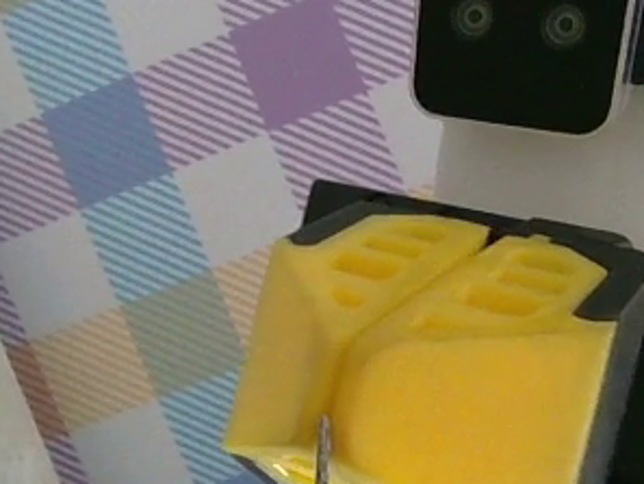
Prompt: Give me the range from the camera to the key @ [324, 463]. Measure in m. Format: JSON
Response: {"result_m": 0.097}

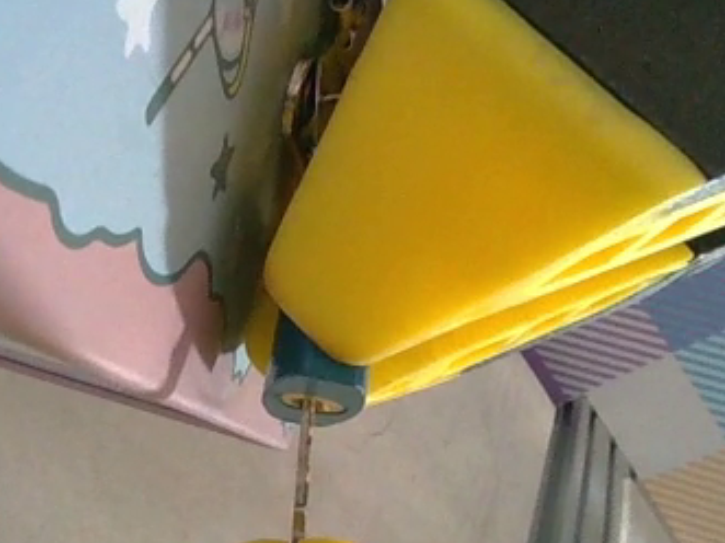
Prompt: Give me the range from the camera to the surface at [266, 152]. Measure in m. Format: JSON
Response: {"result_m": 0.090}

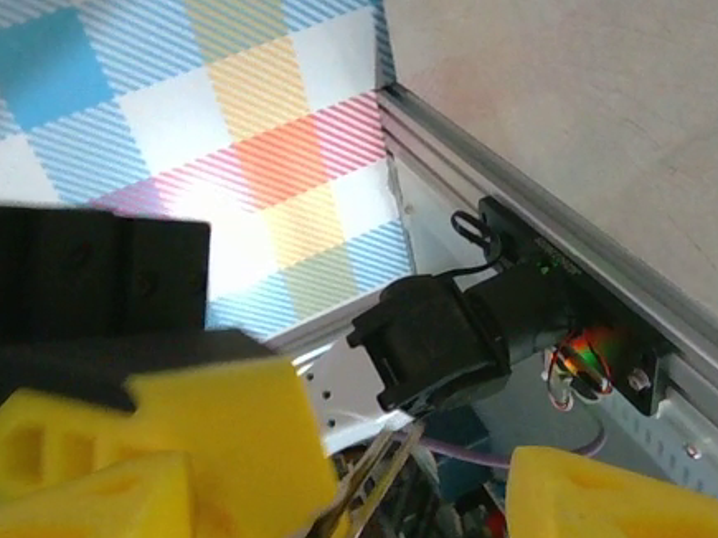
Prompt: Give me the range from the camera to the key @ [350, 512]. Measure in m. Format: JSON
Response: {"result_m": 0.106}

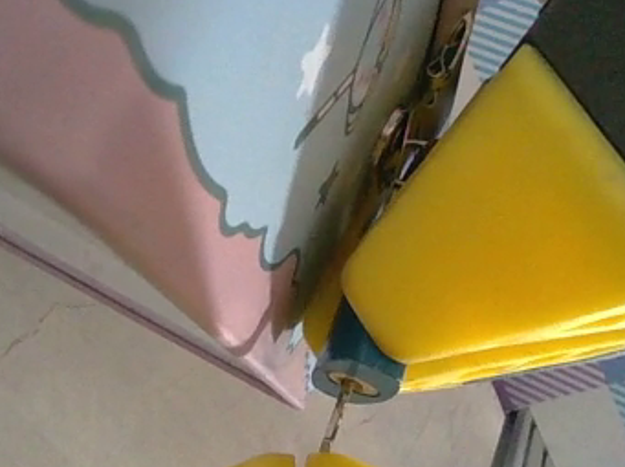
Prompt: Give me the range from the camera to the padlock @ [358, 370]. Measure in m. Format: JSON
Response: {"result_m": 0.096}

